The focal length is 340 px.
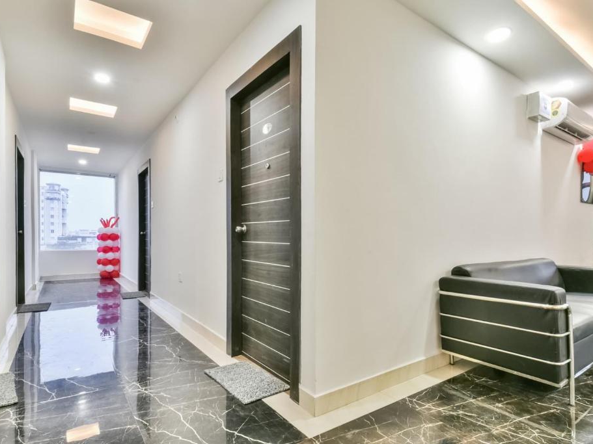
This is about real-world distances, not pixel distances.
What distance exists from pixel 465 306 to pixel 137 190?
19.2ft

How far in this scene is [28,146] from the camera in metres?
5.71

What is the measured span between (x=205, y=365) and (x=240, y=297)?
23.3 inches

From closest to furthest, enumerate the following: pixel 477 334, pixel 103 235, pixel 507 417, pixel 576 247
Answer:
pixel 507 417 < pixel 477 334 < pixel 576 247 < pixel 103 235

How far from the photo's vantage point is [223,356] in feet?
9.29

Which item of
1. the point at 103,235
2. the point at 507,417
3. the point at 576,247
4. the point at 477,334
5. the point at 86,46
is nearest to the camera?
the point at 507,417

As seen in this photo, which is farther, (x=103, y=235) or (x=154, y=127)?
(x=103, y=235)

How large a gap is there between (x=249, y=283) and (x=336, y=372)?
42.2 inches

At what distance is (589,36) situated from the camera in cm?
315

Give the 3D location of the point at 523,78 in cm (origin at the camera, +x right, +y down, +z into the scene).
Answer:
(231, -146, 354)

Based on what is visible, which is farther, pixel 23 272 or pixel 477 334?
pixel 23 272

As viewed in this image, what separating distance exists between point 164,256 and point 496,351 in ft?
13.4

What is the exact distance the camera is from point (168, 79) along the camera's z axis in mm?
3562

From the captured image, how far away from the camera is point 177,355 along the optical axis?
283 centimetres

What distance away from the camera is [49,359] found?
2693 millimetres

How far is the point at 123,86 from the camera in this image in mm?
3680

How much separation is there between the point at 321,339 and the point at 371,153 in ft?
3.92

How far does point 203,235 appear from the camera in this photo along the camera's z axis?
11.3ft

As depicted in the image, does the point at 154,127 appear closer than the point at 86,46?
No

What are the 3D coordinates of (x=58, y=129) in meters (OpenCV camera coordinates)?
(-3.80, -1.49, 5.22)

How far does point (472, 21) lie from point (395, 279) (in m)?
2.01

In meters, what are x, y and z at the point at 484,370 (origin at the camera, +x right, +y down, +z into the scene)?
(1.42, 1.13, 2.62)

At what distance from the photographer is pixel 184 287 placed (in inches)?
156
